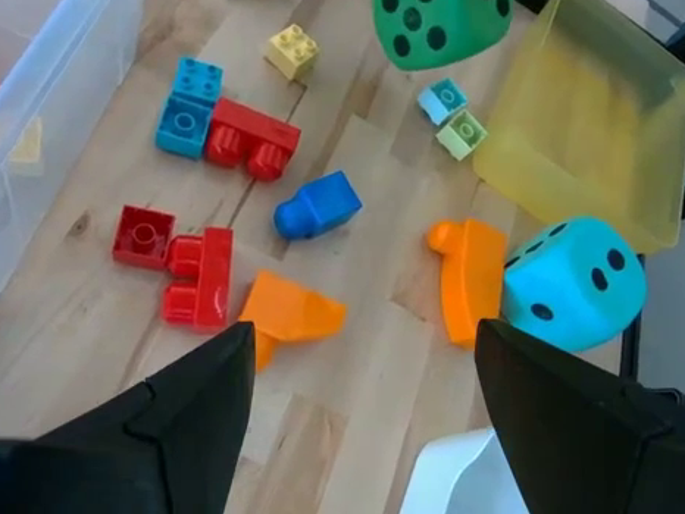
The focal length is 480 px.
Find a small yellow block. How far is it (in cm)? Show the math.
Pixel: (294, 50)
Endpoints: (276, 35), (309, 69)
Apparent span = √((309 − 276)² + (69 − 35)²) = 47 px
True span ≈ 3.7 cm
Distance from the camera = focal length × true span / apparent span = 480 × 3.7 / 47 = 37.8 cm
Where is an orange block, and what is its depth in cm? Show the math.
Pixel: (471, 244)
Endpoints: (442, 288), (504, 274)
Apparent span = √((504 − 442)² + (288 − 274)²) = 64 px
True span ≈ 4.9 cm
Distance from the camera = focal length × true span / apparent span = 480 × 4.9 / 64 = 36.8 cm
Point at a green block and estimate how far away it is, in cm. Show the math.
Pixel: (437, 24)
Endpoints: (375, 28), (507, 28)
Apparent span = 507 − 375 = 132 px
True span ≈ 9.9 cm
Distance from the camera = focal length × true span / apparent span = 480 × 9.9 / 132 = 36.0 cm
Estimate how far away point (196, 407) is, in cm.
7.0
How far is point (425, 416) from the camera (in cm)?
34.4
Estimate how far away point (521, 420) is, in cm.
8.6
